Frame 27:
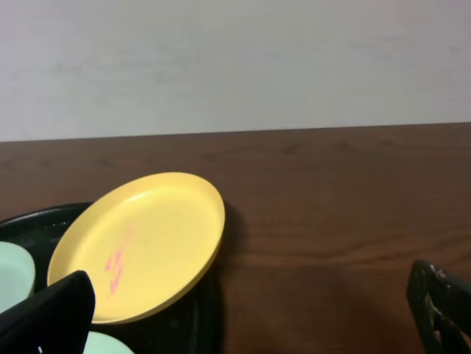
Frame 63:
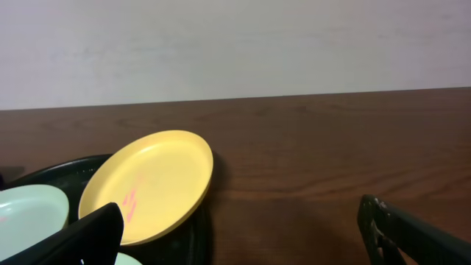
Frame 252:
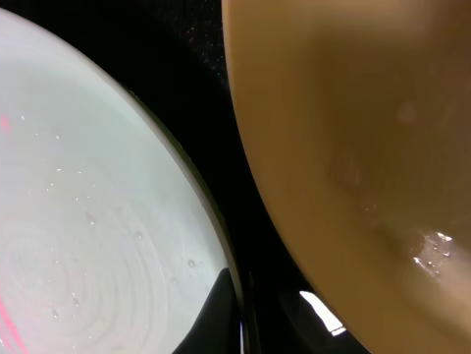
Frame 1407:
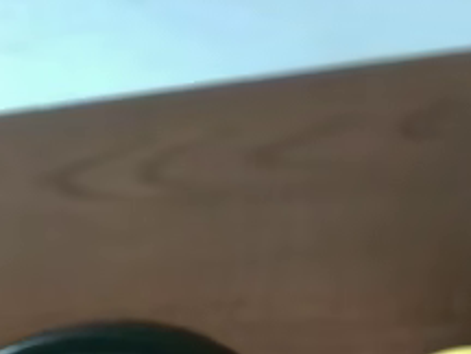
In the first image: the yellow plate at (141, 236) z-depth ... 0.353 m
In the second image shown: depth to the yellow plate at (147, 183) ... 0.343 m
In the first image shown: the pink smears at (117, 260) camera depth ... 0.333 m
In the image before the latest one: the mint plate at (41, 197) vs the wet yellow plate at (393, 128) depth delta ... 0.044 m
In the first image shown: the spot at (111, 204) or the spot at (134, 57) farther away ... the spot at (134, 57)
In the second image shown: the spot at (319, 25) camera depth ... 0.521 m
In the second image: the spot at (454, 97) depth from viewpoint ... 0.534 m
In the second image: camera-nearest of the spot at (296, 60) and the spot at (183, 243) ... the spot at (183, 243)
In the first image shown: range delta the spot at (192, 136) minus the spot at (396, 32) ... 0.121 m
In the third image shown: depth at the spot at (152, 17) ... 0.088 m
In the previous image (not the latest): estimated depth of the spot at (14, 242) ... 0.135 m
